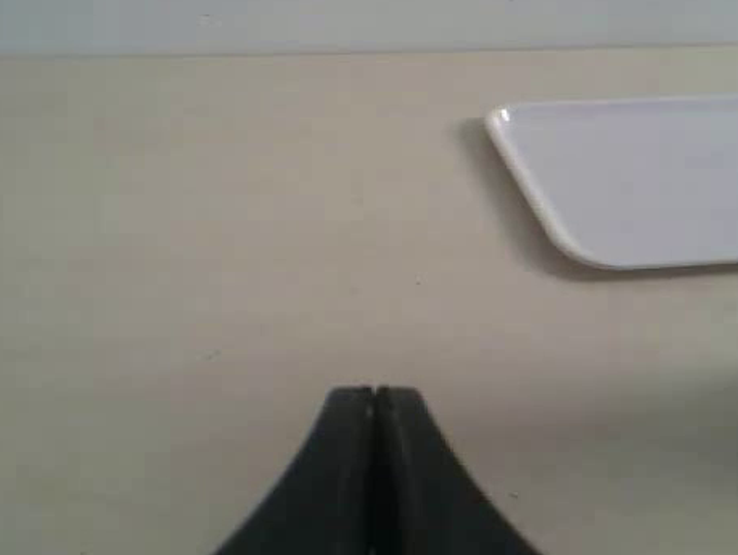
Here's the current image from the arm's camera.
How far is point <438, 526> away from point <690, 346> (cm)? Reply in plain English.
Best guess: 34.4 centimetres.
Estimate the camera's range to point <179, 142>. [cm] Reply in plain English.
It's roughly 52.6 centimetres from the lens.
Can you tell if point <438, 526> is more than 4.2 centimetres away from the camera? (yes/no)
Yes.
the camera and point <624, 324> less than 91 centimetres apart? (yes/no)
Yes.
